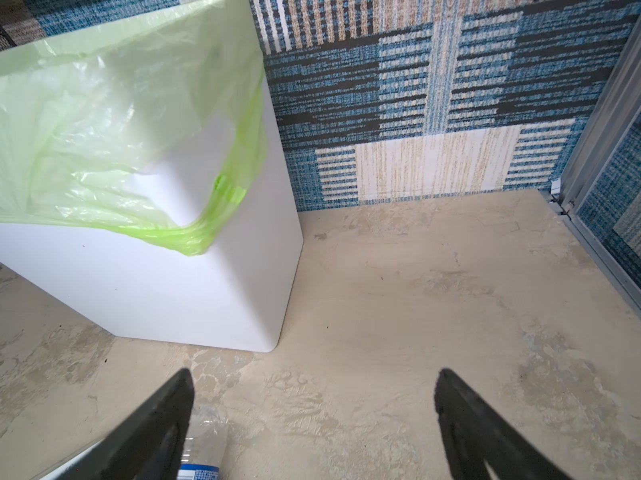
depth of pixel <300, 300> 0.39 m
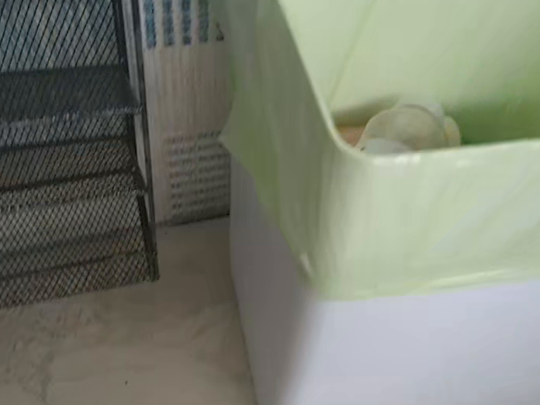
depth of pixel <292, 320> 0.27 m
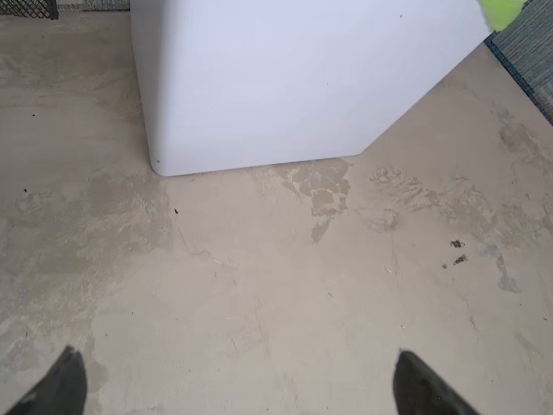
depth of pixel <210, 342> 0.30 m
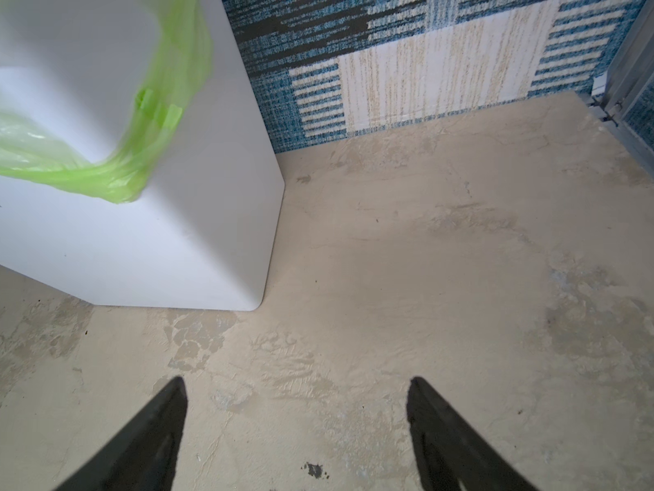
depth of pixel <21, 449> 0.28 m
